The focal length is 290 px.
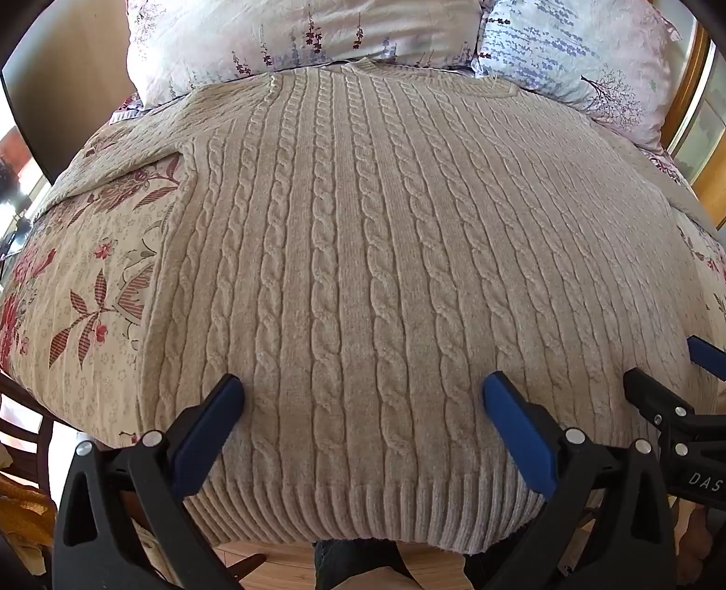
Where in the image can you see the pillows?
(296, 34)

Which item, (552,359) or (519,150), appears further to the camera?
(519,150)

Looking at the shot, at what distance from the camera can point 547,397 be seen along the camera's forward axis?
0.329ft

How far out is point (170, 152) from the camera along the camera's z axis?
19.7cm

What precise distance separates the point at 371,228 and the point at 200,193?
11.9cm

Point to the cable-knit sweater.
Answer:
[366,273]

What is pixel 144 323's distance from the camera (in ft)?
0.374

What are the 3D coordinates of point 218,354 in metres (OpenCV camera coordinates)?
(-0.063, 0.026, 0.112)

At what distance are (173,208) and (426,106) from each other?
225 millimetres

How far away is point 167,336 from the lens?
0.113 m

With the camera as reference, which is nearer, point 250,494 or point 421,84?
point 250,494

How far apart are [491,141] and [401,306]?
172 mm

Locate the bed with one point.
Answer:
[86, 283]

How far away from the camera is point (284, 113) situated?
0.697 ft

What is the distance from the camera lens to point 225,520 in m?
0.080

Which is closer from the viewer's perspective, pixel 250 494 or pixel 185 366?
pixel 250 494

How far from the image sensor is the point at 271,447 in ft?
0.309

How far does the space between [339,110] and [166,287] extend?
19.6cm

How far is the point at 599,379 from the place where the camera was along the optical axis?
10.2 centimetres

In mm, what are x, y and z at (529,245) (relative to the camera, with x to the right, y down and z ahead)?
(92, -28, 139)
